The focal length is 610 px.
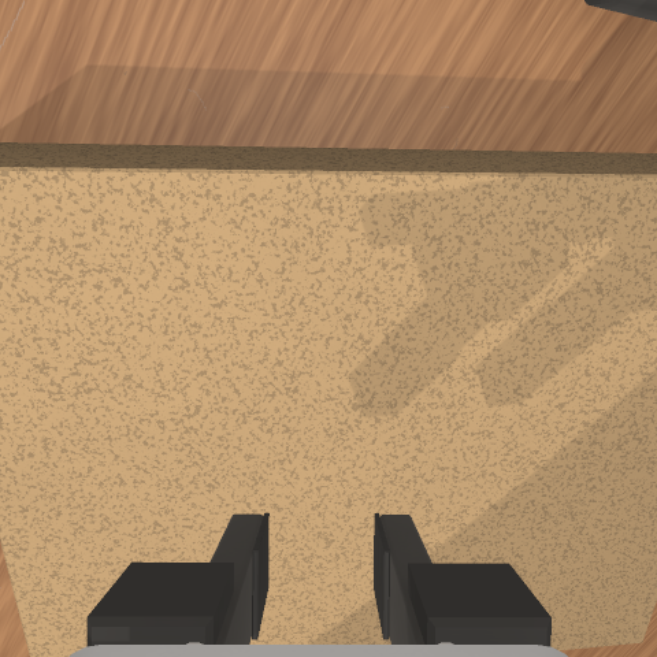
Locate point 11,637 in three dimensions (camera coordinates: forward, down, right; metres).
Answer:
(0.277, 0.142, -0.146)

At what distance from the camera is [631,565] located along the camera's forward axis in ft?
0.771

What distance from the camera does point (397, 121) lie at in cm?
20.7

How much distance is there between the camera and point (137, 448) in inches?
7.38

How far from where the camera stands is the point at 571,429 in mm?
205

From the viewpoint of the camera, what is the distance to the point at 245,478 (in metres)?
0.197

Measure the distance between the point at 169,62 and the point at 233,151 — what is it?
3.4 cm

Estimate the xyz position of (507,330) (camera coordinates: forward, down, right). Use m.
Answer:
(0.186, 0.001, 0.055)

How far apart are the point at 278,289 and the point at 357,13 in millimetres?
93

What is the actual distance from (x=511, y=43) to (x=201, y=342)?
0.140 metres

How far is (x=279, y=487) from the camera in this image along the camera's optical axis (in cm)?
20.0

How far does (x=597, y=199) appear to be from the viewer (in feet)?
0.568

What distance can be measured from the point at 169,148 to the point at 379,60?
0.241ft

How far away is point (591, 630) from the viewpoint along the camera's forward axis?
24.7 cm

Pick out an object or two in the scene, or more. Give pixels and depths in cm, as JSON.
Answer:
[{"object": "box", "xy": [336, 368], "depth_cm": 18.5}]
